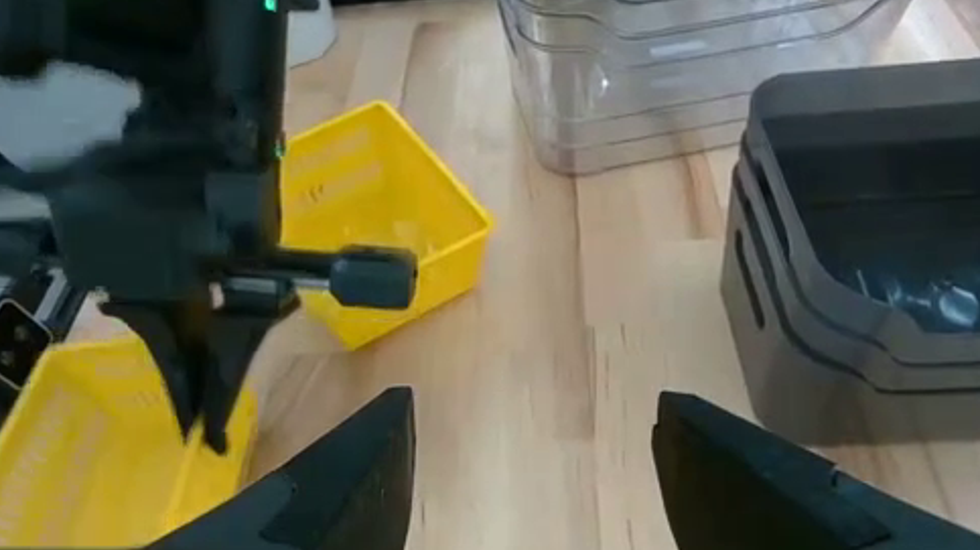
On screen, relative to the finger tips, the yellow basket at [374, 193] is higher.
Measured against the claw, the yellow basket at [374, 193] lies left.
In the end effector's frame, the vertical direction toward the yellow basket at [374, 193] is down.
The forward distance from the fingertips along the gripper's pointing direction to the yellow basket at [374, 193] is 0.359 metres.
